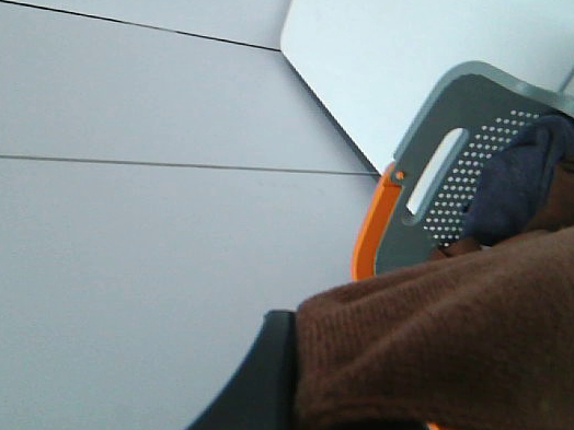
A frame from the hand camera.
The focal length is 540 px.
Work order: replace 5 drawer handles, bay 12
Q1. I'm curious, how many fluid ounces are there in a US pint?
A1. 16 US fluid ounces

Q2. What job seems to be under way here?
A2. Possibly handling laundry

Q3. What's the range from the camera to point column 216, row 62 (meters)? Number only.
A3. 1.011

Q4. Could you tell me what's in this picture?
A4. A grey perforated basket with an orange edge holds dark blue and brown fabric against pale surfaces, with a large brown shape close to the camera.

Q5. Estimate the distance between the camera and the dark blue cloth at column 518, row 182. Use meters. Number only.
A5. 0.477

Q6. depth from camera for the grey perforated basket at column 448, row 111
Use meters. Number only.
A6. 0.422

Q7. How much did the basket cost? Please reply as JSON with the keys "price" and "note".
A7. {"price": null, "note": "The photo doesn't show what the basket cost, so I can't tell."}

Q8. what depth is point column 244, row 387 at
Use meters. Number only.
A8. 0.085

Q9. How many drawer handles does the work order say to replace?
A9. The work order says to replace 5 drawer handles.

